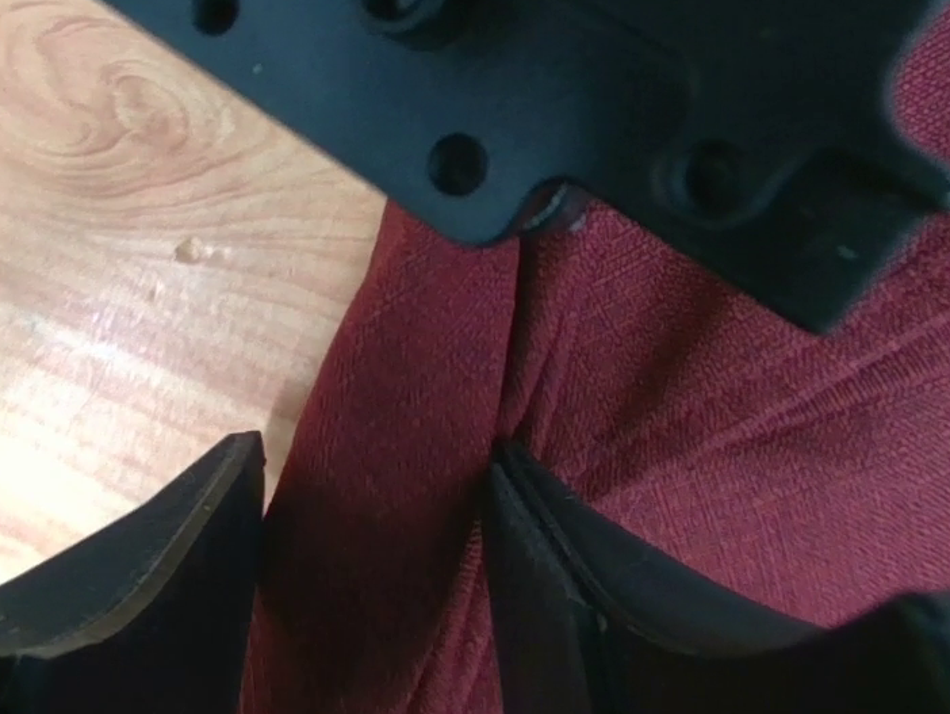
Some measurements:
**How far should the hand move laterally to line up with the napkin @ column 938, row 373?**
102 millimetres to the right, approximately.

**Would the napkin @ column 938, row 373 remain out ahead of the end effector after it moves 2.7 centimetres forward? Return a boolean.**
false

